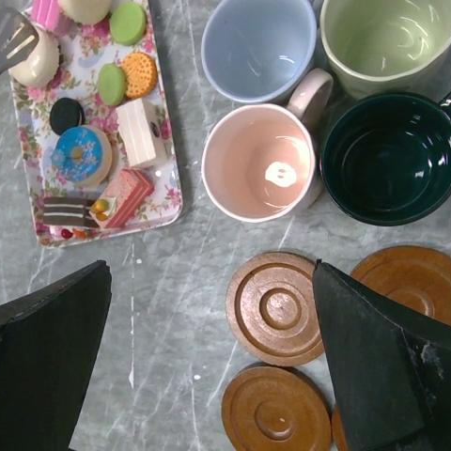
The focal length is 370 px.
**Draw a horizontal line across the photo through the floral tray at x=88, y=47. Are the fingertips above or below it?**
below

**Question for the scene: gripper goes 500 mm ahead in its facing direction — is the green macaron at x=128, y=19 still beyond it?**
no

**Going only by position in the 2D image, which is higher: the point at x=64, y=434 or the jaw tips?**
the jaw tips

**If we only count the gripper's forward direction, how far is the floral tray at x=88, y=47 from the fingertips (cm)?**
35.4

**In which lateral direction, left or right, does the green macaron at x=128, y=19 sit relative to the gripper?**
left

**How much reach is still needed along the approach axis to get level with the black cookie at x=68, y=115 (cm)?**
29.0

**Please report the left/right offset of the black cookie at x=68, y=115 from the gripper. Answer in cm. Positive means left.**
+18.0

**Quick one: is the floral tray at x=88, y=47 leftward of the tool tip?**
yes

